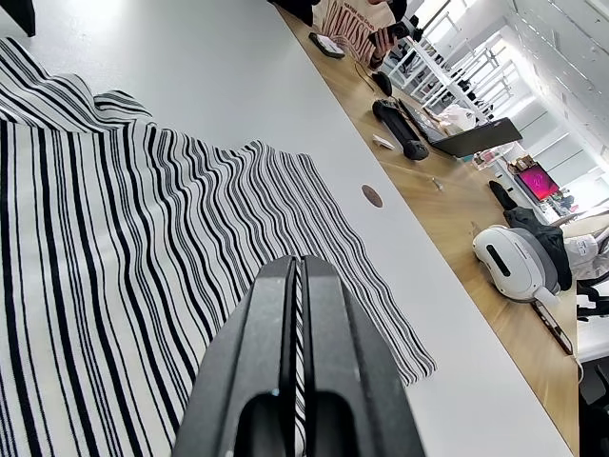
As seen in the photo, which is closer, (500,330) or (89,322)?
(89,322)

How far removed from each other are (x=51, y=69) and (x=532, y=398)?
2.288 ft

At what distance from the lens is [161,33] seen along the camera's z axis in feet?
1.217

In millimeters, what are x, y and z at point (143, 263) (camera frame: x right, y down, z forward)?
(-106, 12, 193)

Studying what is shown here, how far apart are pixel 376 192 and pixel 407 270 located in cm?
15.5

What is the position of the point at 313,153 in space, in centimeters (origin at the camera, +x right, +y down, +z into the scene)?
(1.7, -14.0, 44.2)

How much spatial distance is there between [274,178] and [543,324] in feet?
2.330

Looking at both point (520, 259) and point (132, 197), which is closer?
point (132, 197)

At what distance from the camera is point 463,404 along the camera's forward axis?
0.325 metres

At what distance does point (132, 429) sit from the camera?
14.7 centimetres

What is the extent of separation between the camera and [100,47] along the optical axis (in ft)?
0.960

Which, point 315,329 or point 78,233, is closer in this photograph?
point 315,329

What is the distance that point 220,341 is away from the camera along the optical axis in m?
0.065

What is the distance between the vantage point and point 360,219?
0.418 m

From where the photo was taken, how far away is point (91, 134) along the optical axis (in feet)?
0.725

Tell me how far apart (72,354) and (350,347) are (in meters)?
0.158

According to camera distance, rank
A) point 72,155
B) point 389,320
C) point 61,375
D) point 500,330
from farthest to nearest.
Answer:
point 500,330 → point 389,320 → point 72,155 → point 61,375

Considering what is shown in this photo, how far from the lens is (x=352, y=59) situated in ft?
3.120

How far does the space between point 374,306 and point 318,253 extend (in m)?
0.087

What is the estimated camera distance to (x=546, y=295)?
1.887 feet

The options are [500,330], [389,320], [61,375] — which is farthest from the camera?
[500,330]

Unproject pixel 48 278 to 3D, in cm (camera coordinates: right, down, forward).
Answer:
(-14.1, 1.8, 15.9)

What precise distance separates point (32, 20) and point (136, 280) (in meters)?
0.249
